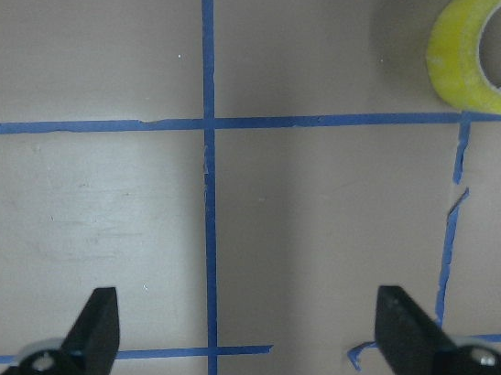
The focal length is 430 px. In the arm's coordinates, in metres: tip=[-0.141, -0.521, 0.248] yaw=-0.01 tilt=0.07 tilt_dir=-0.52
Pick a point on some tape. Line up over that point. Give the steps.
Tape: at (459, 79)
Spot straight below the gripper: (218, 170)
Offset right in the picture ≈ 0.194 m
Offset up in the picture ≈ 0.078 m
Picture right, in the arm's axes = (cos(yaw), sin(yaw)) = (cos(-0.01), sin(-0.01)) = (1.000, -0.010)
Picture up, in the arm's axes = (-sin(yaw), cos(yaw)) = (0.010, 1.000)
Move = offset right × picture right + offset up × picture up = 0.194 × (1.000, -0.010) + 0.078 × (0.010, 1.000) = (0.195, 0.076) m
Goal = tip + move = (-0.141, -0.521) + (0.195, 0.076) = (0.054, -0.445) m
Length of the move = √(0.195² + 0.076²) = 0.209 m
Lined up to begin with (within 0.02 m)? 0.209 ≥ 0.02, so no
